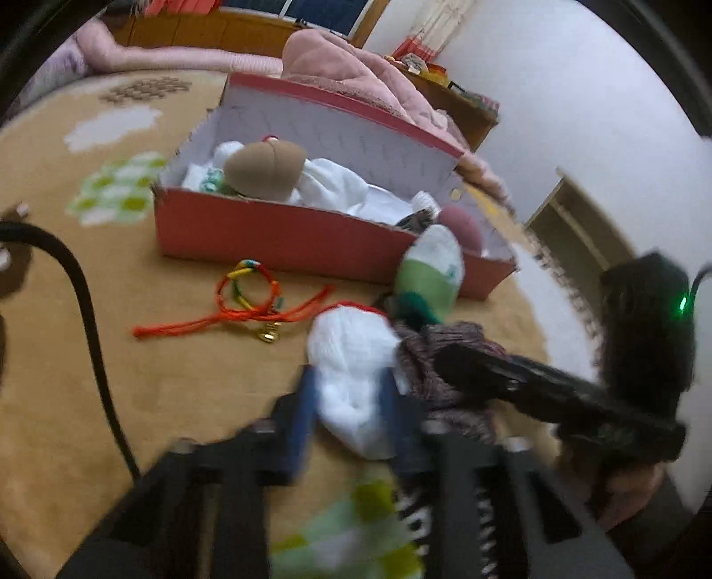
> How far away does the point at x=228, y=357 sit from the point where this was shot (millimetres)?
120 mm, roughly.
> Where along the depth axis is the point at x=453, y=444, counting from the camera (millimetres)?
67 mm.
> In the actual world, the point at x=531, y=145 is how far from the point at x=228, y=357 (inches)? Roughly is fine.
The distance is about 78 in.
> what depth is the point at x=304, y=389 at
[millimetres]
100 mm from the camera.
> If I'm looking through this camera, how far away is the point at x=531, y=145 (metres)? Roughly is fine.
Roughly 1.22 m from the viewpoint.
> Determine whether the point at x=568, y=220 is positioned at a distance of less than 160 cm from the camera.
yes
